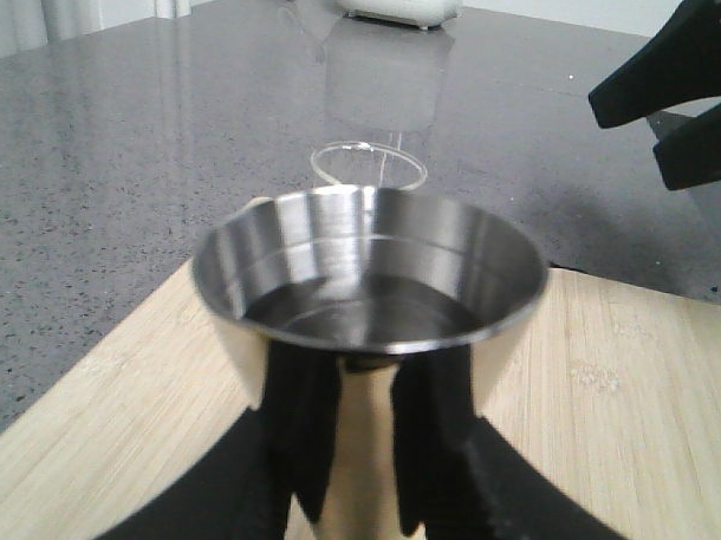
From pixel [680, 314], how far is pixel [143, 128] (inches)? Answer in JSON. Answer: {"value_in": 15.1}
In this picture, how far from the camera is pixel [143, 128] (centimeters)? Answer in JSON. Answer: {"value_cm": 44.8}
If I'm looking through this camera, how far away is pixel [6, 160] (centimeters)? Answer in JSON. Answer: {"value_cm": 37.5}
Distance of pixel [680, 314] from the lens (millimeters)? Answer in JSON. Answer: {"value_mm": 288}
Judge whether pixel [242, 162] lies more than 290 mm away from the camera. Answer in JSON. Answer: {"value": true}
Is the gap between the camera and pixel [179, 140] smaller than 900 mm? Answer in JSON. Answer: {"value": true}
